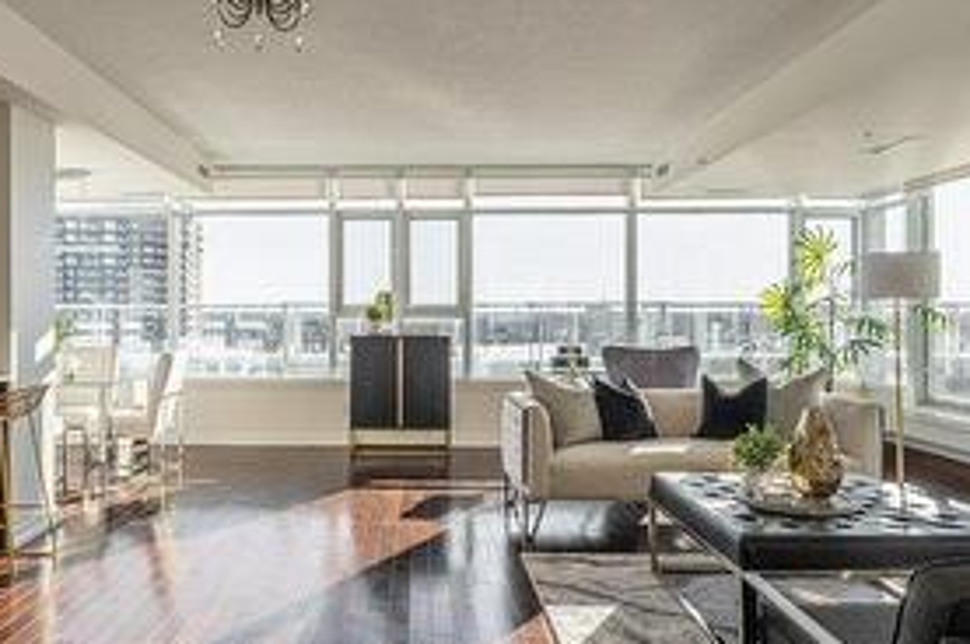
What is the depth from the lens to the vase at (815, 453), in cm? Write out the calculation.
Edge pixels: (815, 406), (815, 500)
Physical size across the view ≈ 37.5 cm
Apparent size = 500 - 406 = 94 px
Focal length ≈ 1000 px
Distance = focal length × physical size / apparent size = 1000 × 37.5 / 94 = 398.9 cm
